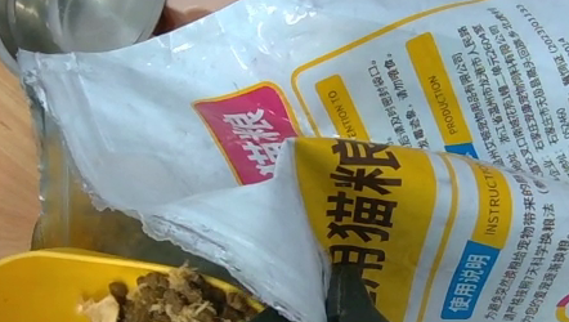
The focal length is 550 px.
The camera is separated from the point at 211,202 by 11.4cm.
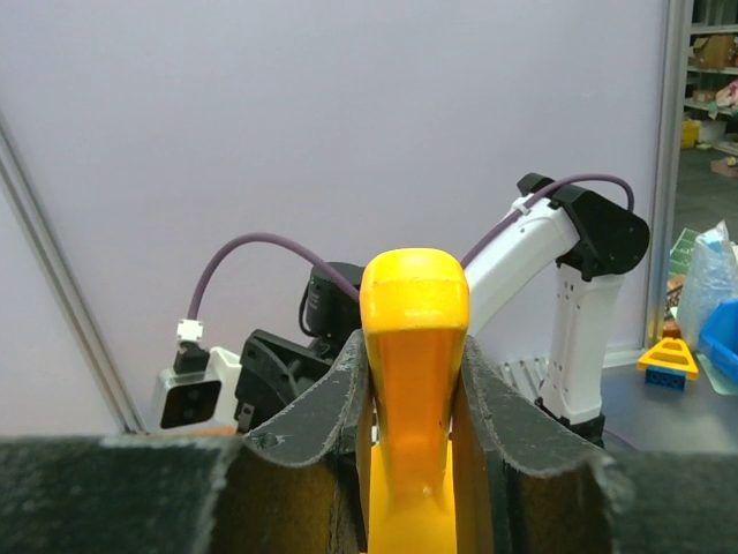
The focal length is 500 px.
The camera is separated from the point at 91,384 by 93.1cm.
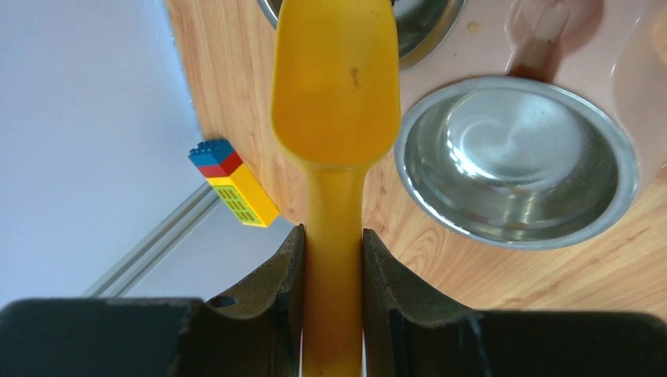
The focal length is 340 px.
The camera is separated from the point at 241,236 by 56.0cm.
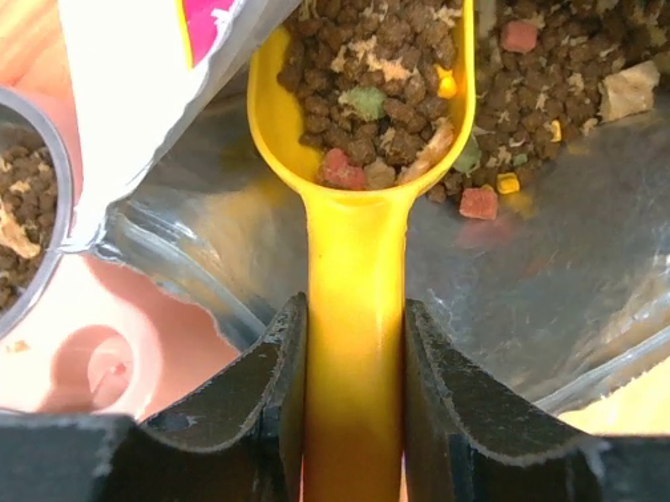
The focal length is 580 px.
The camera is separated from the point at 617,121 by 20.9cm.
